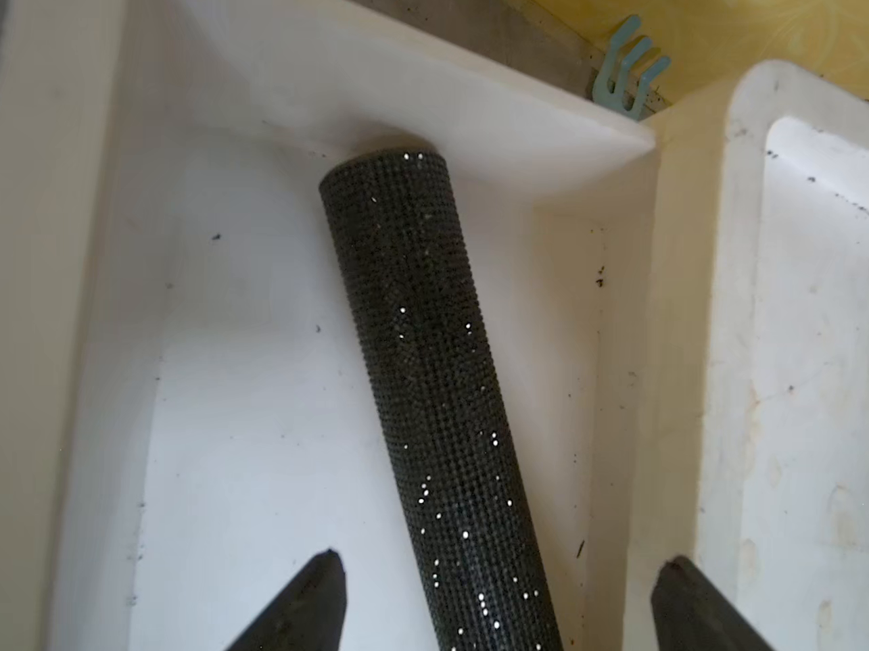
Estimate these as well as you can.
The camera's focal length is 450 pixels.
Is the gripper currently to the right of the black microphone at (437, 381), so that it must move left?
yes
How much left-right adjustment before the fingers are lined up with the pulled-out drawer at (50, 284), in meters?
Looks like 0.069 m to the left.
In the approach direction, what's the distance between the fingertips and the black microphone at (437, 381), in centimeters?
Close to 4.5 cm.
